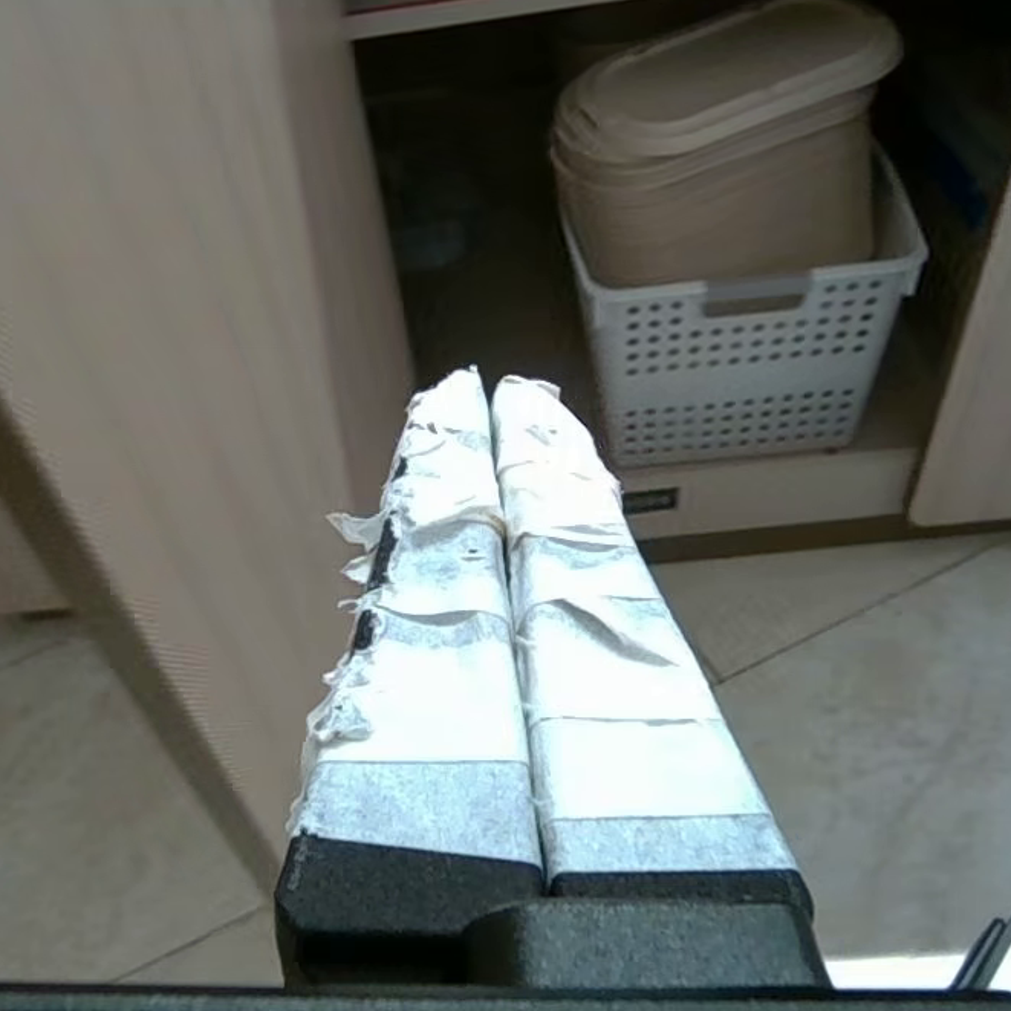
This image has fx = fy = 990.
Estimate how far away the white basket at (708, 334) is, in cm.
74.2
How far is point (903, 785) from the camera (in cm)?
74.0
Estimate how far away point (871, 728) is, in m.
0.77
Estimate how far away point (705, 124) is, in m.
0.69
